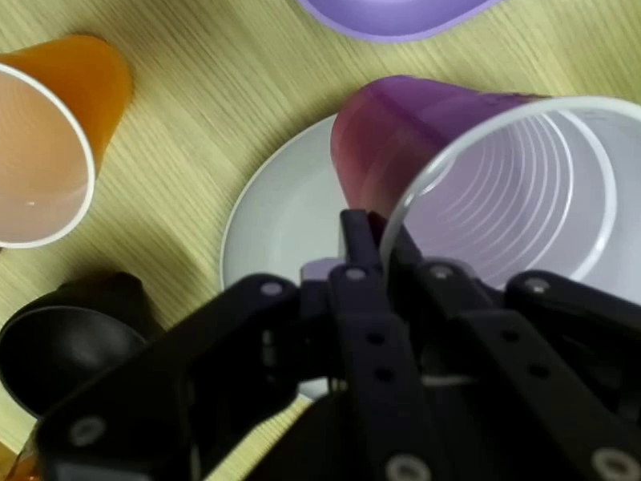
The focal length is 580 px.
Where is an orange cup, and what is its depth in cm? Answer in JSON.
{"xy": [5, 119], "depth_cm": 32.3}
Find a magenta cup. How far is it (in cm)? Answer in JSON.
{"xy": [529, 181], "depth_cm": 21.3}
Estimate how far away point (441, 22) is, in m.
0.301
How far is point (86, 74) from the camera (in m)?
0.295
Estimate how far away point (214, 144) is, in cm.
37.7
